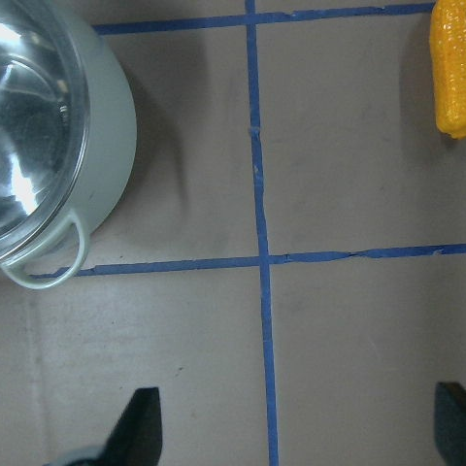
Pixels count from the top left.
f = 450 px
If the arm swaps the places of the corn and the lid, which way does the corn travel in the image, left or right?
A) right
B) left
B
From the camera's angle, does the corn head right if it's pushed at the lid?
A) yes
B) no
B
